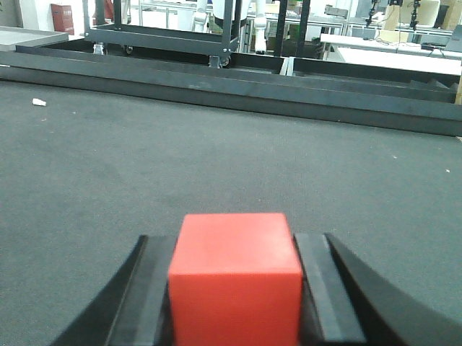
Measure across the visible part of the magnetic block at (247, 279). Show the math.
Physical size ≈ 3.4 cm
Opposite edges: (169, 279), (301, 279)
Size in pixels = 301 − 169 = 132 px
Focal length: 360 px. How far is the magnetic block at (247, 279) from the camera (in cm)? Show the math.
Distance = focal length × physical size ÷ size in pixels = 360 × 3.4 ÷ 132 = 9.3 cm
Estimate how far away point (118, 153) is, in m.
0.658
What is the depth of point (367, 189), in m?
0.605
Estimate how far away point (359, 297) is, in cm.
8.1
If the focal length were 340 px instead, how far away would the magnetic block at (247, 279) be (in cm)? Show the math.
Distance = focal length × physical size ÷ size in pixels = 340 × 3.4 ÷ 132 = 8.8 cm
